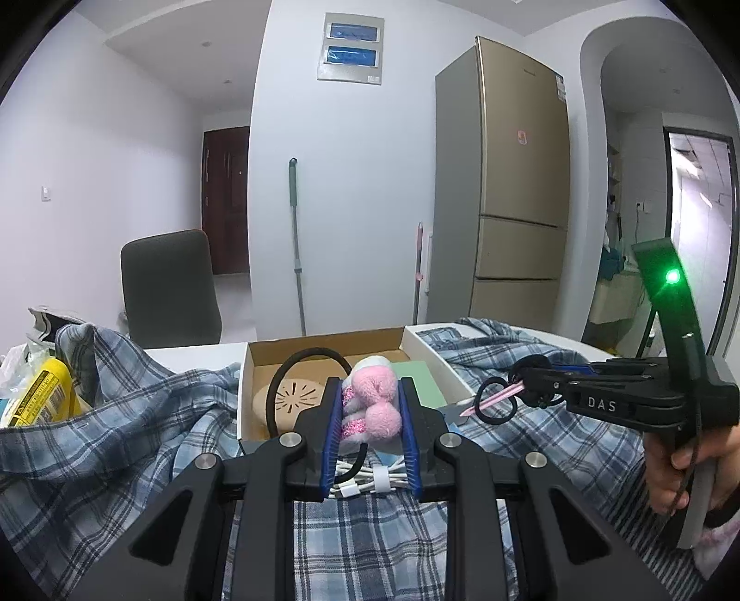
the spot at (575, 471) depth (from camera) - 0.2 m
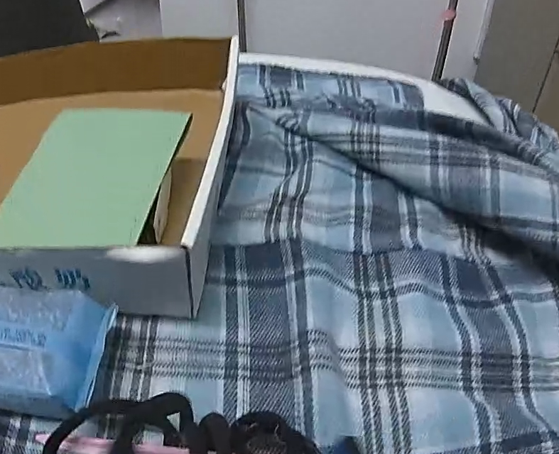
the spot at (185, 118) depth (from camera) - 0.2 m
